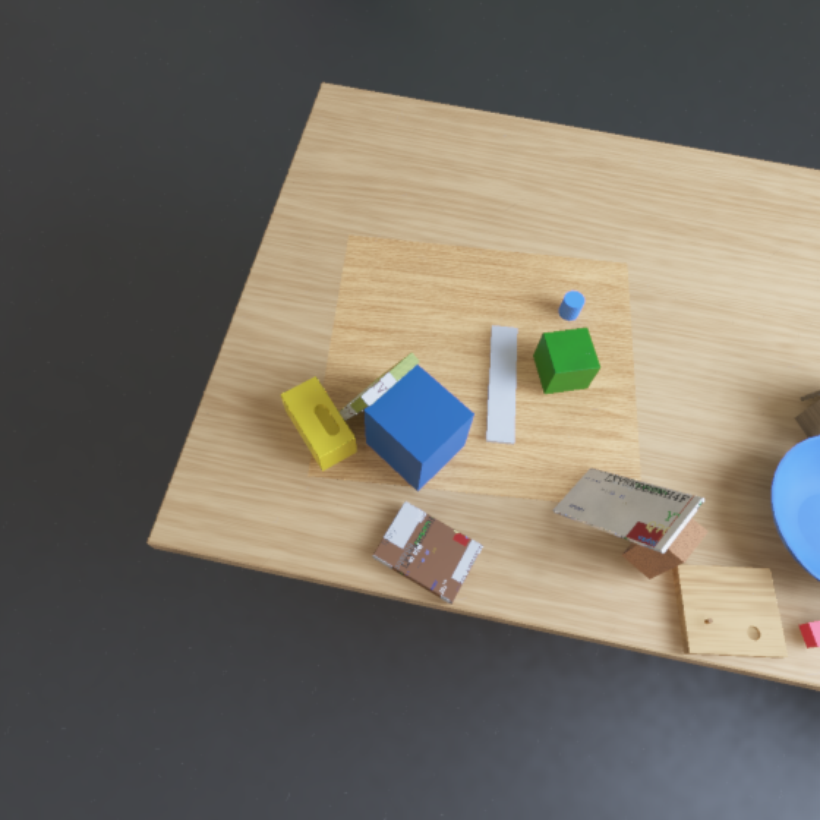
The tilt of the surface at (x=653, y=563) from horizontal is 90 degrees.
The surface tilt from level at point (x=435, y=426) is 0 degrees.
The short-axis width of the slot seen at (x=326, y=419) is 1.5 cm.
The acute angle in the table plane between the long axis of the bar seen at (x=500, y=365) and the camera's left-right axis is 85 degrees.
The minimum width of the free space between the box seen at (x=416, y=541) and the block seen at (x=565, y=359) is 20.8 cm.
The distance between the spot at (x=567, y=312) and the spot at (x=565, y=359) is 10.2 cm.
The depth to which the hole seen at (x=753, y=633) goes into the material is 0.5 cm.
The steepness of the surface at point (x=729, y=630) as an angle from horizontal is 0 degrees.
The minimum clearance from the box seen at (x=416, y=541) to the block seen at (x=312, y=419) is 8.4 cm.
